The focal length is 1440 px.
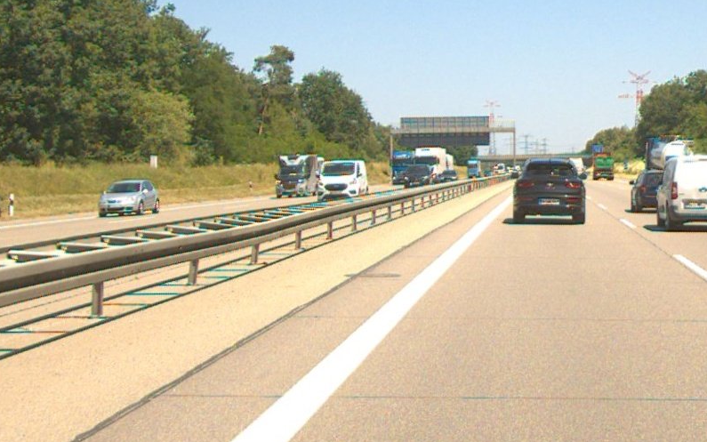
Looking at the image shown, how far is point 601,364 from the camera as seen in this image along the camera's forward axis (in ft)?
36.9

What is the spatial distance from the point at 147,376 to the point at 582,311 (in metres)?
5.85

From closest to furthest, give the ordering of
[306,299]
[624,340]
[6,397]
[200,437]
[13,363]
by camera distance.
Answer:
[200,437] < [6,397] < [13,363] < [624,340] < [306,299]

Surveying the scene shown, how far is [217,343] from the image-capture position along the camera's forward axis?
12884 mm

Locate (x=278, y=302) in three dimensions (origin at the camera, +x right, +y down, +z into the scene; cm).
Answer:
(-83, 88, 1660)

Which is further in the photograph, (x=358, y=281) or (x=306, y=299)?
(x=358, y=281)

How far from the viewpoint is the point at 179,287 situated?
19.1m

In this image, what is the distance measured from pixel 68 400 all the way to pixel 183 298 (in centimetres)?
761

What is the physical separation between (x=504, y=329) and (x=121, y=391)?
4.59 metres

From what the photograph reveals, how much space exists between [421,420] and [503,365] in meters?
2.52

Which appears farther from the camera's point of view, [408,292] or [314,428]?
[408,292]

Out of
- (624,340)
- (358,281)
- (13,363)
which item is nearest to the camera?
(13,363)

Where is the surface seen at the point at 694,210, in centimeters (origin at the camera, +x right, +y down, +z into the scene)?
(801, -21, 3326)

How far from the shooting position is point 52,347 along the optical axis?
1286cm

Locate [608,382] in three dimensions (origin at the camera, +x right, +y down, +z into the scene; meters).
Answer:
(1.83, 1.12, 10.27)

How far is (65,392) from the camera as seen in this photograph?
33.8 ft

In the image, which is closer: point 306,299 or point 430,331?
point 430,331

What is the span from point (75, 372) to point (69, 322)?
372cm

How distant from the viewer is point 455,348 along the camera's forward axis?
12.3 m

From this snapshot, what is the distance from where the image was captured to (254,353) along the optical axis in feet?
39.8

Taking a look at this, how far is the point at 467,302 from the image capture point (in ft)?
53.9

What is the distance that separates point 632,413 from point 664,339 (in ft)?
13.3

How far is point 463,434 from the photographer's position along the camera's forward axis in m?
8.37
